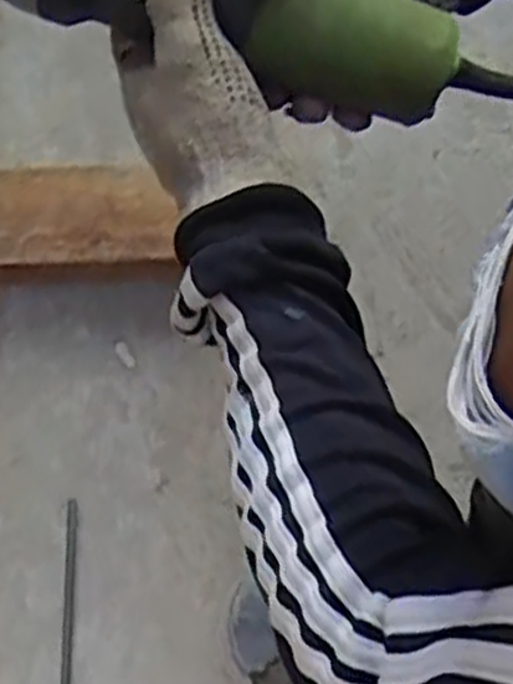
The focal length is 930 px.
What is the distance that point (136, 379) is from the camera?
2.210 feet

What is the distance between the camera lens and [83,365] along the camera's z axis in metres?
0.674

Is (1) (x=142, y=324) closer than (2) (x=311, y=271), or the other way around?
(2) (x=311, y=271)

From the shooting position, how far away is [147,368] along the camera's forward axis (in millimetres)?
673

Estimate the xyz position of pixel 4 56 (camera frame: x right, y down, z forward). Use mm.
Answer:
(-196, -222, 707)

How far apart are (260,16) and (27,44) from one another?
1.187 ft

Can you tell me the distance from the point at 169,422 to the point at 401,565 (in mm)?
372

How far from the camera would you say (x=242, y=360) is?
1.211 feet

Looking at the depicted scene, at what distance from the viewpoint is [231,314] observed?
0.380 meters

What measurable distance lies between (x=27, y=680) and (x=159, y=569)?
11.1 centimetres

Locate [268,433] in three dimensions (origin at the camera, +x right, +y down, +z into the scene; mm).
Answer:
(5, 34, 343)

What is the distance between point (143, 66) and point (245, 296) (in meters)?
0.140

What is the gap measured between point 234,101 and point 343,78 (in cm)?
7.6

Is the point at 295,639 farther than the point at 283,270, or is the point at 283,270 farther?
the point at 283,270

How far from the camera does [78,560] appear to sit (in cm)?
65.1

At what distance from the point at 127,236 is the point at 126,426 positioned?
137 millimetres

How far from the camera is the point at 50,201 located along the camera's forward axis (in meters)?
0.645

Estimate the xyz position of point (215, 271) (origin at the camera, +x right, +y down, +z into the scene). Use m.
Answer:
(-0.017, -0.029, 0.382)

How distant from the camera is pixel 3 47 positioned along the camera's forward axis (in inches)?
28.03

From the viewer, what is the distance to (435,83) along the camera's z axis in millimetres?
450

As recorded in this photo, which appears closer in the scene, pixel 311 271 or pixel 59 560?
pixel 311 271

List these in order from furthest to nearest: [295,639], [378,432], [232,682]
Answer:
[232,682] → [378,432] → [295,639]

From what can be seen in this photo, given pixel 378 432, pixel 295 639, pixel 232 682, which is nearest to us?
pixel 295 639
